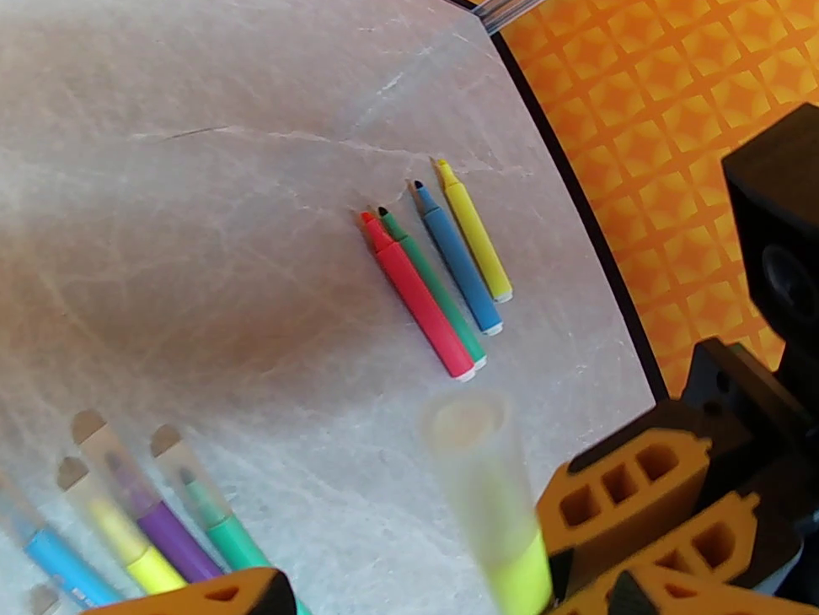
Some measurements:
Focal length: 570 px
### Horizontally in the frame, is the blue pen at (x=443, y=230) to the right or left of the hand?
right

### To land on the translucent whitish pen cap at (x=181, y=467), should the blue pen at (x=443, y=230) move up or down on screen?
down

### Quick check: is the yellow pen at (x=454, y=188) more than 20 cm away from the fingertips on the gripper, as the crow flies?
Yes

### which way do i move the gripper sideways to line up with the translucent whitish pen cap at (x=181, y=467)?
left

### Seen from the camera, does the translucent whitish pen cap at (x=181, y=467) have to move closer or farther to get over to the blue pen at (x=443, y=230)?
farther

